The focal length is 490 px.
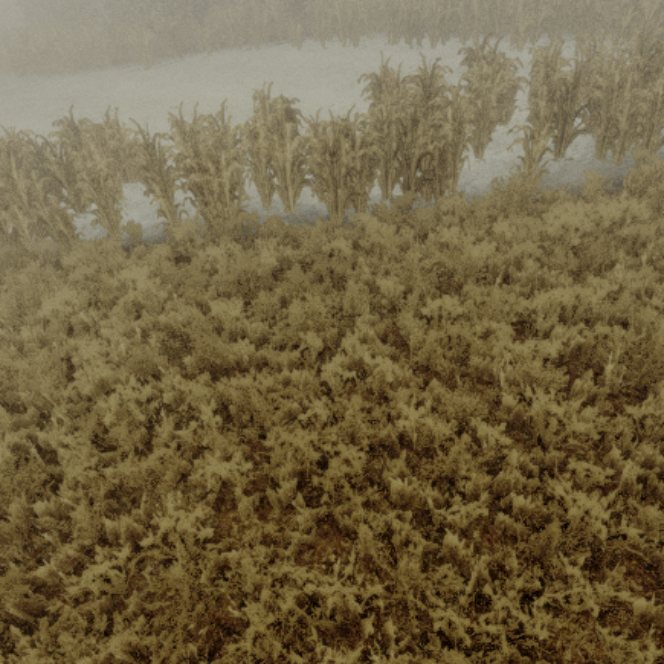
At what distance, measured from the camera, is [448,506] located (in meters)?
4.77

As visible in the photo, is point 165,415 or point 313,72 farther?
point 313,72

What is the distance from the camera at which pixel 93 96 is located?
20236 mm

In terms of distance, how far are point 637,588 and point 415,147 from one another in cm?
733

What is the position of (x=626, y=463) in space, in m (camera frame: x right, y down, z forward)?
(2.75, 1.25, 4.80)

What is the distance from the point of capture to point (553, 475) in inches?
199

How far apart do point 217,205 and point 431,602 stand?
23.8ft

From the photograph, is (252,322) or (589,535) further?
(252,322)

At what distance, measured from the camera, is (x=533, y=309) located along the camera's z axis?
6.77m

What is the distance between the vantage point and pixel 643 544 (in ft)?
14.1

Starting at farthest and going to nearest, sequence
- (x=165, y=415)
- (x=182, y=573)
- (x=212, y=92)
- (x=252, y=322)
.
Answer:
1. (x=212, y=92)
2. (x=252, y=322)
3. (x=165, y=415)
4. (x=182, y=573)

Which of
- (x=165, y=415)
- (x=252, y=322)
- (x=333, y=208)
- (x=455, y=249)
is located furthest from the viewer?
(x=333, y=208)

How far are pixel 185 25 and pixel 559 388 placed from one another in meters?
26.5

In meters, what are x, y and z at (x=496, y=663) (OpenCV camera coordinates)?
(1.23, 2.50, 3.70)

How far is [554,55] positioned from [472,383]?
9186 mm

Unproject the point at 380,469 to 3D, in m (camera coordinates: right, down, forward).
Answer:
(0.50, 1.48, 5.23)

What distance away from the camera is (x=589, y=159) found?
35.1ft

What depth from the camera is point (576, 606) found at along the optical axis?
11.7 ft

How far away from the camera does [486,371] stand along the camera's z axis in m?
6.03

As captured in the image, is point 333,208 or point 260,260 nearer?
point 260,260

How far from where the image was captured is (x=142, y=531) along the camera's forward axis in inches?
180

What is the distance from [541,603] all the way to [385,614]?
1.24m

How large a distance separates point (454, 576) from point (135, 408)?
3.91 meters
